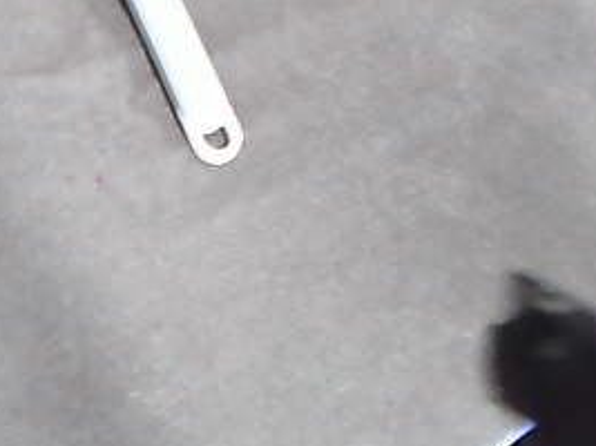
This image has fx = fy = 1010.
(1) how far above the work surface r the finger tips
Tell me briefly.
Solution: I'd estimate 20.2 cm.
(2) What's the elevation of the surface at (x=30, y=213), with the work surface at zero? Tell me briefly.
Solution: It's 0.0 cm up.
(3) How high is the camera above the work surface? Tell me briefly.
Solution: It's 31.6 cm up.
